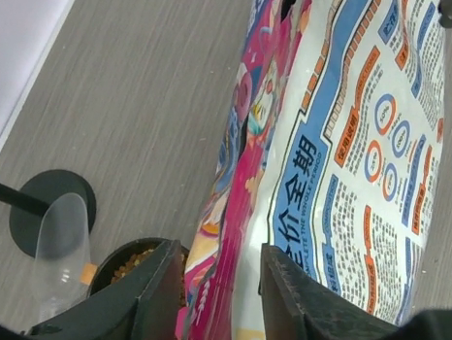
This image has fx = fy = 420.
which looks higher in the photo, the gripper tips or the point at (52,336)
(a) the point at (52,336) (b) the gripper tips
(b)
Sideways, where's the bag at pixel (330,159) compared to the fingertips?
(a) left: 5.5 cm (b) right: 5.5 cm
(b)
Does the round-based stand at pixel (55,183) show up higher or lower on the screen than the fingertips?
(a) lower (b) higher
(b)
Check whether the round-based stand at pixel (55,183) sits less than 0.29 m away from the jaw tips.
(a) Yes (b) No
(b)
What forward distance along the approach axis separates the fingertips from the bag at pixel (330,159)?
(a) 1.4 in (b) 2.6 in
(b)
